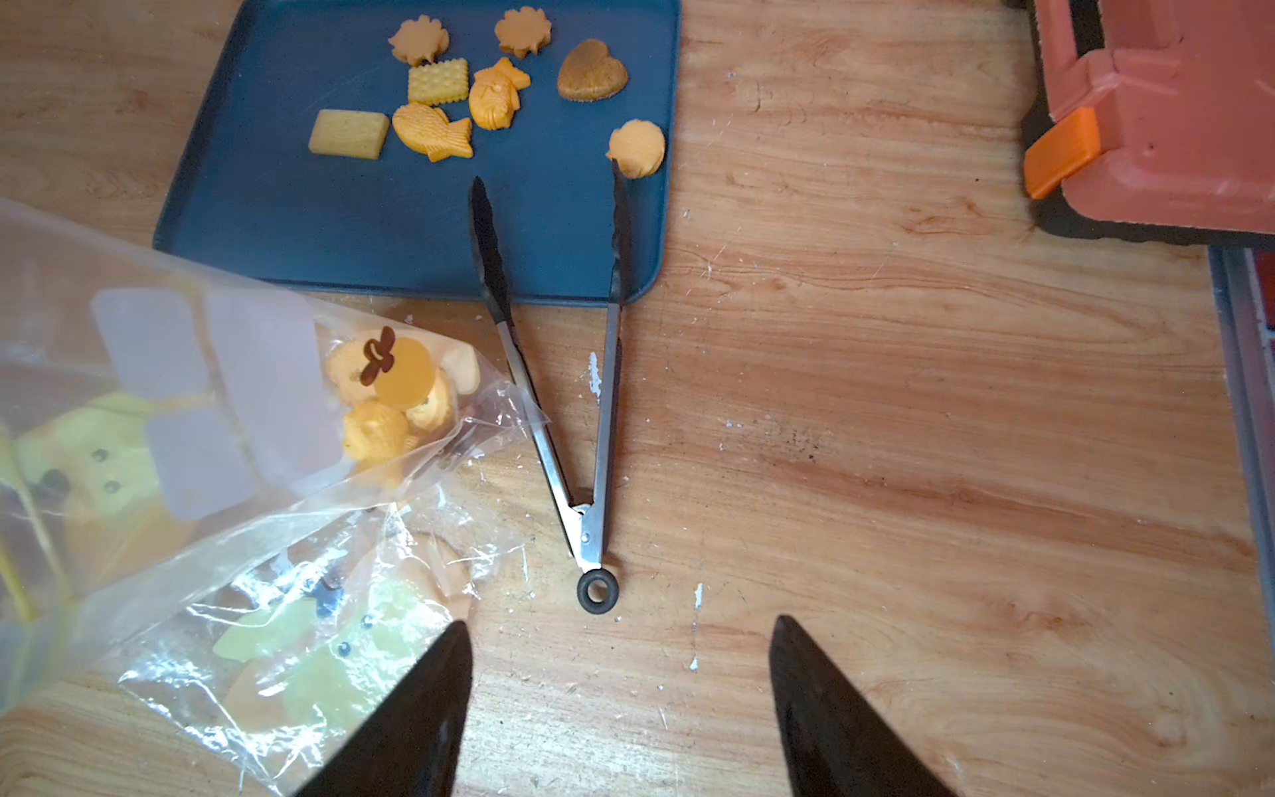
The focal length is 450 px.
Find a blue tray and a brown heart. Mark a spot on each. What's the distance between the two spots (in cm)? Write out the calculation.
Blue tray: at (281, 214), depth ≈ 34.0 cm
Brown heart: at (591, 76), depth ≈ 33.4 cm
Difference in the image plane ≈ 25.5 cm
Depth difference = 34.0 - 33.4 = 0.6 cm
Distance = √(difference in the image plane² + depth difference²) = √(25.5² + 0.6²) = 25.5 cm
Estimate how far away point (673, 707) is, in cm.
24.5
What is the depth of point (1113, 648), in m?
0.239
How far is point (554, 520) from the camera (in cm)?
27.5
